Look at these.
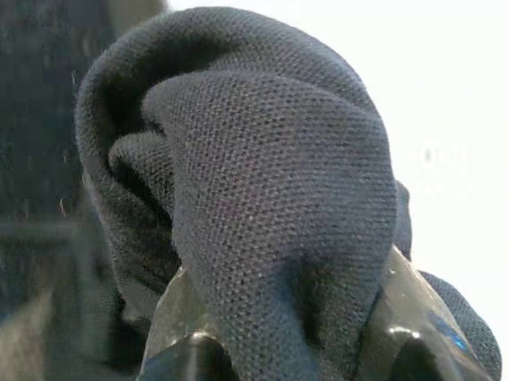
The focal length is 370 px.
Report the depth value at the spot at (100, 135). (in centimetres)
approx. 8.5 cm

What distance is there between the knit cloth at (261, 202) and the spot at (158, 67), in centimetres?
approx. 4.2 cm

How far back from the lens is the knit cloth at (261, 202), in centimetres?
approx. 5.4 cm

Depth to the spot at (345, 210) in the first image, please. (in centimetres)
approx. 5.7 cm

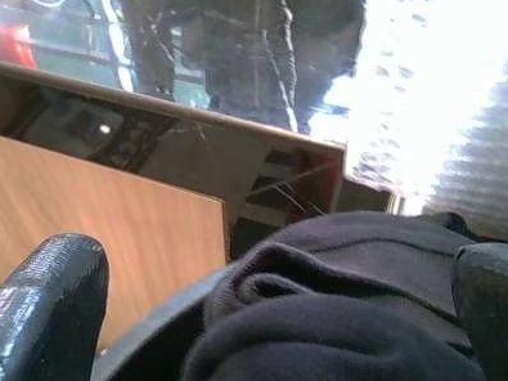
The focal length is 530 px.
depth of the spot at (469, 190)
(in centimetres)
approx. 21.5 cm

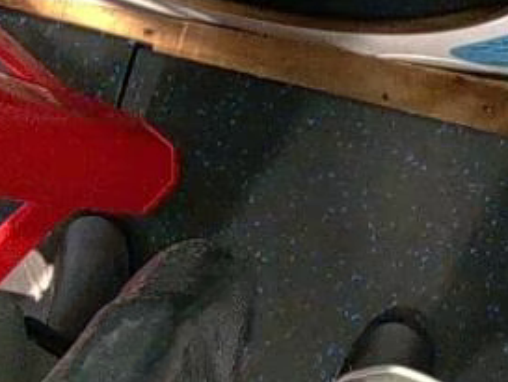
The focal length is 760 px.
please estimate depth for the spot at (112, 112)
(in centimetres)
approx. 63.2 cm

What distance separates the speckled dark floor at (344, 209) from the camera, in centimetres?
approx. 63.8 cm

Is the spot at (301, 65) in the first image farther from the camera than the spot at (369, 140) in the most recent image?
no

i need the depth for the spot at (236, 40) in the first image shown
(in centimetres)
approx. 6.6 cm

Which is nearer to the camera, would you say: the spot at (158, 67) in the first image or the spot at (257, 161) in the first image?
the spot at (257, 161) in the first image

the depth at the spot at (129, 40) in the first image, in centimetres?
approx. 7.4 cm

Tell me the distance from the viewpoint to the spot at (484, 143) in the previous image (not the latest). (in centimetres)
approx. 19.3 cm

